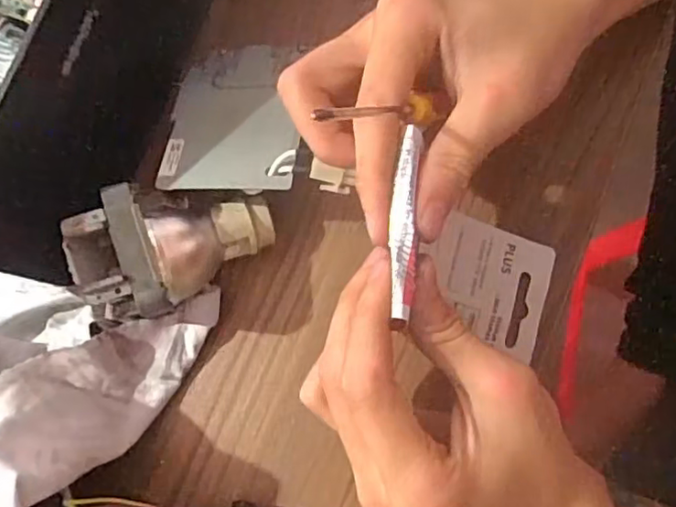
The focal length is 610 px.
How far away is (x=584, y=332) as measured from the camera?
56.9 cm

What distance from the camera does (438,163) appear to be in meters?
0.224

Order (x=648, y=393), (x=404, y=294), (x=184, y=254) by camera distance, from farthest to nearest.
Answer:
(x=648, y=393)
(x=184, y=254)
(x=404, y=294)

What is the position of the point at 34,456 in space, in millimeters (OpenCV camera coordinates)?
(-123, 82, 255)

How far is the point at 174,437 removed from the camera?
1.062 feet

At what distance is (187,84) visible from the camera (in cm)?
32.3

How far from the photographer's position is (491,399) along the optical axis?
0.716ft

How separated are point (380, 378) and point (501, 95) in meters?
0.110

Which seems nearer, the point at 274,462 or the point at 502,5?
the point at 502,5

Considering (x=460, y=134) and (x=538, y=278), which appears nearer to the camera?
(x=460, y=134)

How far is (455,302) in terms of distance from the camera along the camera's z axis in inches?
11.25

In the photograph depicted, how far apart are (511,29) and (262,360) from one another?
0.192 metres

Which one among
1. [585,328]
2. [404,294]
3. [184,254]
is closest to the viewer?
[404,294]

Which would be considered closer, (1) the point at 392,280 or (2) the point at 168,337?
(1) the point at 392,280

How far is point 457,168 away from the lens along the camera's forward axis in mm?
224

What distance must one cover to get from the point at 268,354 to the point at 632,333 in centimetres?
37.9

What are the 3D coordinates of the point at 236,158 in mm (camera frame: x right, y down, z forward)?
(-48, -45, 294)

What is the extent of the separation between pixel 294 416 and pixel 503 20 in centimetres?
20.3

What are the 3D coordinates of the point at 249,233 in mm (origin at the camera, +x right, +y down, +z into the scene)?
(-42, -9, 297)

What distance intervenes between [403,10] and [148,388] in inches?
8.37

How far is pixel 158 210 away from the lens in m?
0.283

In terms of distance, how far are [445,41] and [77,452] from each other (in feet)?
0.746

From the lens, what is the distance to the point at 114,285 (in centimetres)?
26.4
